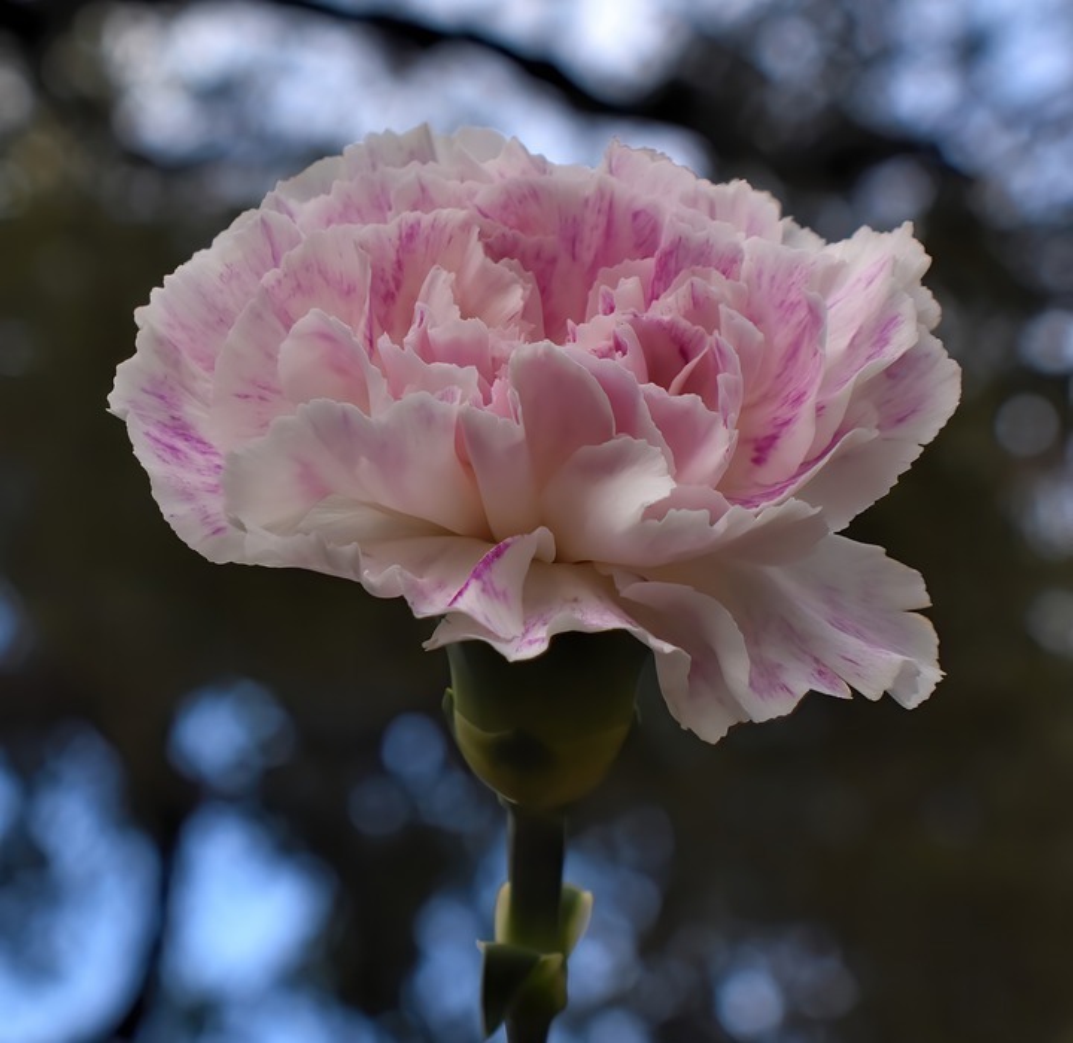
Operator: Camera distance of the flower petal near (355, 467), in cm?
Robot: 14.3 centimeters
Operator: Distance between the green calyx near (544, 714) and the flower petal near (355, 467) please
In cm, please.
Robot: 2.5 centimeters
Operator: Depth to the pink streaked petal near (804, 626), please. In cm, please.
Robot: 14.8 centimeters
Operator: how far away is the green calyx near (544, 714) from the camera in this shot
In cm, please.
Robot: 14.9 centimeters
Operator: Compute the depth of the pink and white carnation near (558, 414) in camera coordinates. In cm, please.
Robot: 14.4 centimeters
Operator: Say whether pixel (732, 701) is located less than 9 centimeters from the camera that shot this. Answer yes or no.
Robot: no
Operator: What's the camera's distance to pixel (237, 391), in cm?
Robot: 14.9 centimeters
